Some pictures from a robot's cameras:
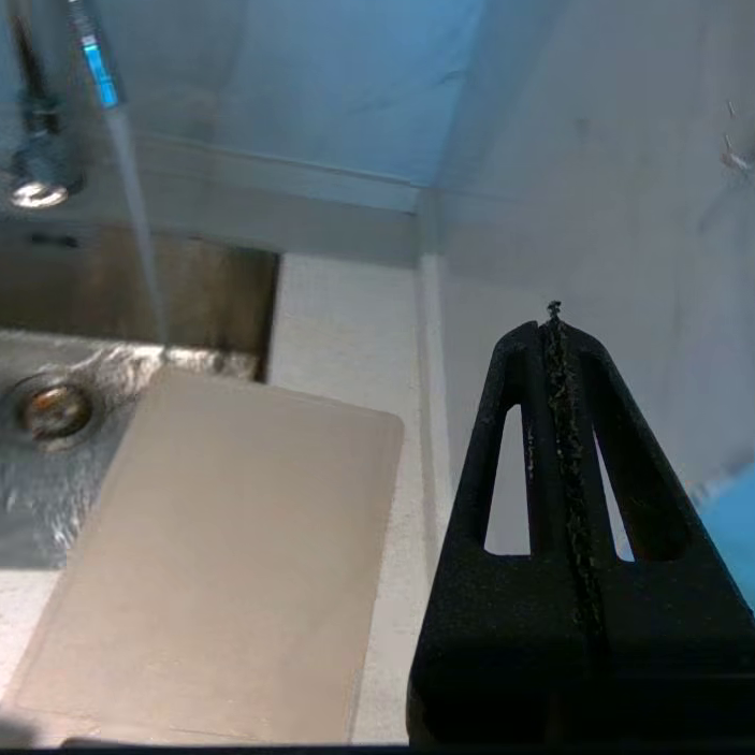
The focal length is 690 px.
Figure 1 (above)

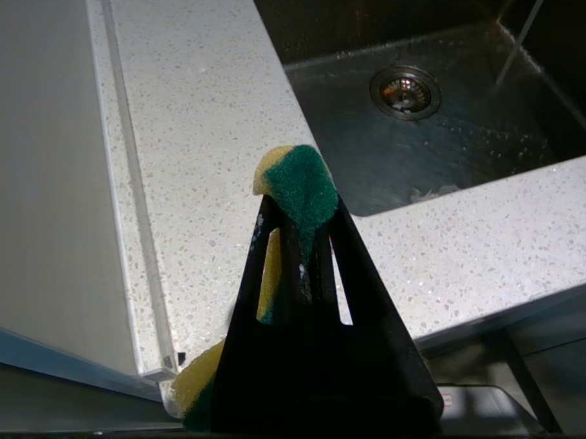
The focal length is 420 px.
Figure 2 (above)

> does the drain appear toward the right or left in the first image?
left
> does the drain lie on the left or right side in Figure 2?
right
